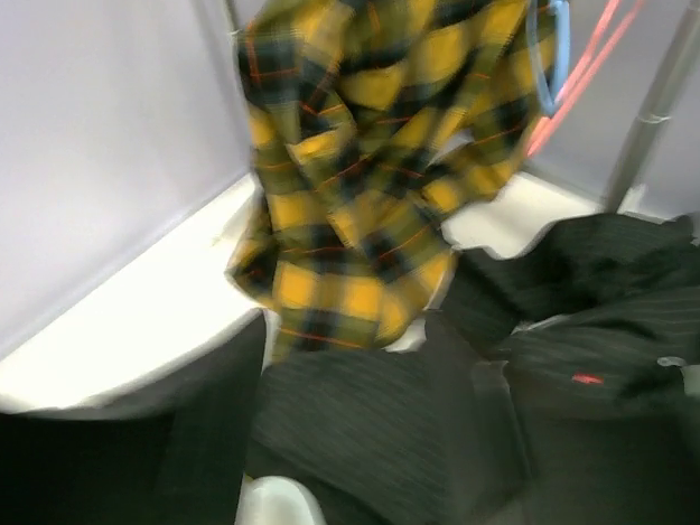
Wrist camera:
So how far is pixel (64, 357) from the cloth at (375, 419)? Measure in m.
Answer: ~0.440 meters
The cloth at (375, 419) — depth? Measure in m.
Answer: ~0.451 meters
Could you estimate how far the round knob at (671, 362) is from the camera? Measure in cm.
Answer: ~41.1 centimeters
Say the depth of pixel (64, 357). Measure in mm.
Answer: ~592 millimeters
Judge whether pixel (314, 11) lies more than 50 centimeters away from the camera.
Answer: no
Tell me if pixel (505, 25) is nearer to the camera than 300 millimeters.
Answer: no
